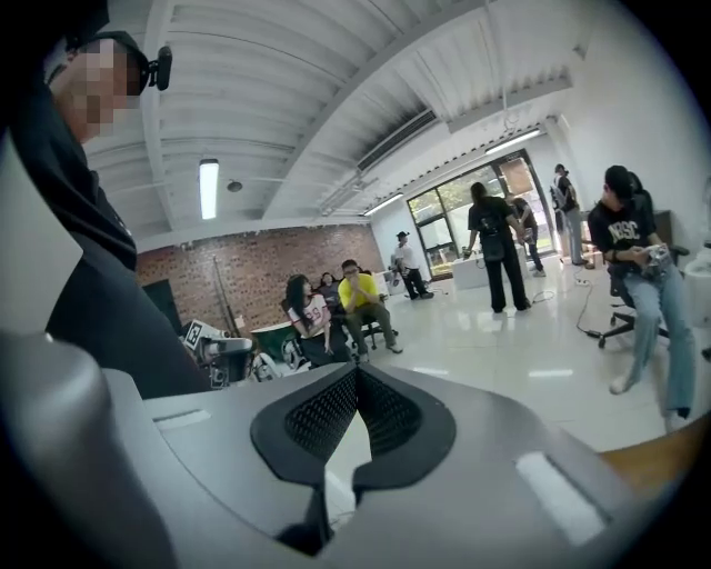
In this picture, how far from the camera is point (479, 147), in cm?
approx. 275.7 cm
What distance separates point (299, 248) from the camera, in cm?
approx. 362.3 cm
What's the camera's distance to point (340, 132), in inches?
approx. 72.1 in
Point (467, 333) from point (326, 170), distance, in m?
approx. 3.266 m
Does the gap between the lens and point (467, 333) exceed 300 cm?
no
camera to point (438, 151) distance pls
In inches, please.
approx. 113.2 in
